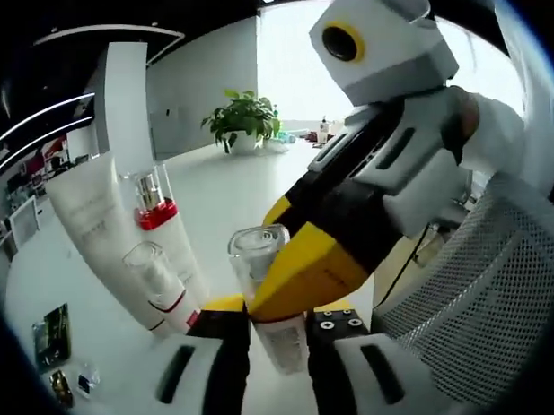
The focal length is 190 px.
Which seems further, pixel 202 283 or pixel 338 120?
pixel 338 120

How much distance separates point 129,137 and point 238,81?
1.773 meters

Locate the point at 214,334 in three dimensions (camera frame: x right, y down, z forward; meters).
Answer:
(-0.027, 0.055, 0.065)

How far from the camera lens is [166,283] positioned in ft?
0.343

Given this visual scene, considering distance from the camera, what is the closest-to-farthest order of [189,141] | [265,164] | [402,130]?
[402,130], [265,164], [189,141]

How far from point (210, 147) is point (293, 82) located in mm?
1514

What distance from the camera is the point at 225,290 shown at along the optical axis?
0.702 ft

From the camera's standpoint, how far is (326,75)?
72.47 inches

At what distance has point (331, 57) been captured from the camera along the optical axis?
0.080 m

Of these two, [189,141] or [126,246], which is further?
[189,141]

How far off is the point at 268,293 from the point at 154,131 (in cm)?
405.5

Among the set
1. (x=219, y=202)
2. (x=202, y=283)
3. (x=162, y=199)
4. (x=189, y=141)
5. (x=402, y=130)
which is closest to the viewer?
(x=402, y=130)

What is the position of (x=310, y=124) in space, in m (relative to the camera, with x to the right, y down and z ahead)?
(0.413, -1.046, 2.188)

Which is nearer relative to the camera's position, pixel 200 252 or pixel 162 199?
pixel 162 199

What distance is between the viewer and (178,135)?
2.825m

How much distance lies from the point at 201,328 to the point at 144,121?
3.189m

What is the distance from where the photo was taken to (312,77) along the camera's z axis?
1915mm

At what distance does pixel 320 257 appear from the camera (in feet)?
0.181

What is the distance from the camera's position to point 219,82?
2.239 m

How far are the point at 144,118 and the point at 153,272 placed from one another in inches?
123.66

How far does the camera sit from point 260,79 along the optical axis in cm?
213.1

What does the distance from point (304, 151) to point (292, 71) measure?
177.9 centimetres

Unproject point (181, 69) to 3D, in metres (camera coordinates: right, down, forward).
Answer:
(-1.639, -2.351, 2.279)
